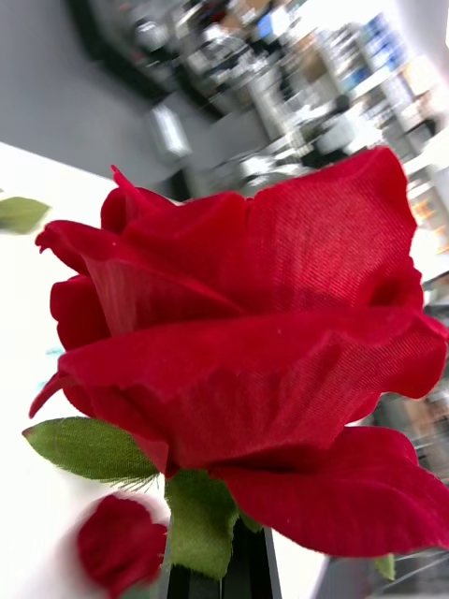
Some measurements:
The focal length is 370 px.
does the spot at (236, 435) exceed 0.05 m in distance from the camera -> Yes.
Distance of the spot at (275, 508) from camera < 0.1 m? -> Yes.
Need depth of the spot at (54, 580) from the camera. (Unit: metres) -> 0.296 m.
what is distance of the spot at (309, 289) to the camera
(Unit: metres) -> 0.072 m.
